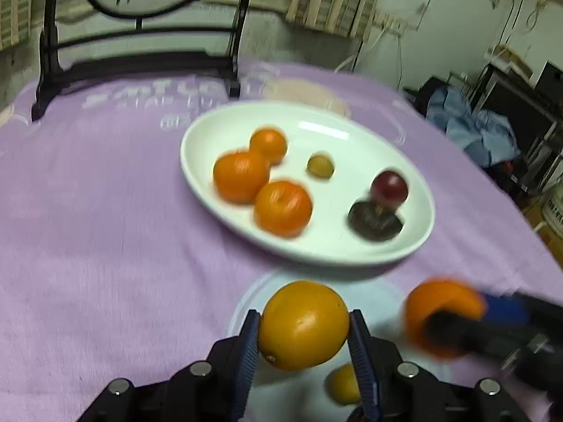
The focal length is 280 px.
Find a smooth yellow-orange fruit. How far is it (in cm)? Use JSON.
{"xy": [303, 330], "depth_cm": 10.1}
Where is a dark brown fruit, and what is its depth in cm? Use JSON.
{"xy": [374, 224], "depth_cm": 22.5}
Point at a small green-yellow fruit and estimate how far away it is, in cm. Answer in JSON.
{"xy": [321, 166], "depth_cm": 27.0}
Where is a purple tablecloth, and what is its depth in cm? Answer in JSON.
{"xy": [75, 237], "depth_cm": 16.3}
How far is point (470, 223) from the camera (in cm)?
31.7
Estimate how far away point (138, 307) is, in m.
0.152
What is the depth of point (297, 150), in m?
0.313
